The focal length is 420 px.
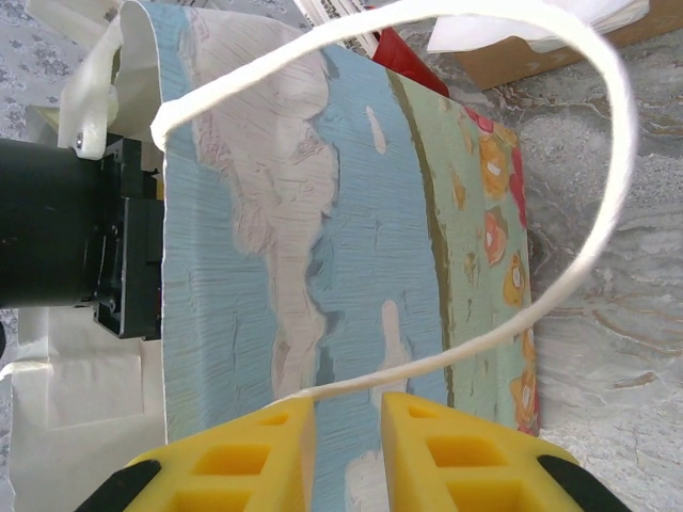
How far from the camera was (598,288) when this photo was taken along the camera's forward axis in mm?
289

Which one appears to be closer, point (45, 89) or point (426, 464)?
point (426, 464)

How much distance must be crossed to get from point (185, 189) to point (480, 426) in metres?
0.084

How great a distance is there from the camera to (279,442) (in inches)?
2.75

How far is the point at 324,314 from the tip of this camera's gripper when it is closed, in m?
0.042

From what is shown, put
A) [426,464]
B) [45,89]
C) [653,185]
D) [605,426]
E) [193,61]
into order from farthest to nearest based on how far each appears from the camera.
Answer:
[45,89], [653,185], [605,426], [193,61], [426,464]

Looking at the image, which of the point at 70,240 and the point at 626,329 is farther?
the point at 626,329

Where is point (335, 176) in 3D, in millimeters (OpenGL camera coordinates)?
(-2, 27, -139)

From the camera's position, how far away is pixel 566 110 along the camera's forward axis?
1.129 feet

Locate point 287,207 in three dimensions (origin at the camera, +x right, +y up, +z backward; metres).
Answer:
(-0.017, 0.015, -0.125)

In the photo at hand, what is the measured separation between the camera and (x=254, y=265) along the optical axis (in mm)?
116

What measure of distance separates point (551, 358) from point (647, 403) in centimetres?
6.0

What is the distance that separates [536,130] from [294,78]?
0.296 metres

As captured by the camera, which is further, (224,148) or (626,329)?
(626,329)

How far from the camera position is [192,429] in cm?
9.7

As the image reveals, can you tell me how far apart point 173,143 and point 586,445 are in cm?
30.0

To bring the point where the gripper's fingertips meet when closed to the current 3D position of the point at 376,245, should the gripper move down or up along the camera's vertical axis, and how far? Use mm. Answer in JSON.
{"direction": "up", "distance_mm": 39}

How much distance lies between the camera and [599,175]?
311 millimetres

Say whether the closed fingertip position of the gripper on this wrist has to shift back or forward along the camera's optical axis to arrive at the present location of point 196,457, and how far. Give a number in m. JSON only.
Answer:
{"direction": "back", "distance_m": 0.027}

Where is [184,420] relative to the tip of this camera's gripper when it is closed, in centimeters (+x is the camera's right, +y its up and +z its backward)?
(-3.8, -0.3, -0.3)

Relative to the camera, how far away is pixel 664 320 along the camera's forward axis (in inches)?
10.17

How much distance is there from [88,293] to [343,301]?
8.6 centimetres

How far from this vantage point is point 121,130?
0.145m

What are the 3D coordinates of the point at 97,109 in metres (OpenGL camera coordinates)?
(-0.081, 0.049, -0.137)

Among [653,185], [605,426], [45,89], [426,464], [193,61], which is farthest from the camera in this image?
[45,89]

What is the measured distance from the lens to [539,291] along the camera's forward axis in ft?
1.038

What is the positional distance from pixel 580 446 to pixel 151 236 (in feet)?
0.947
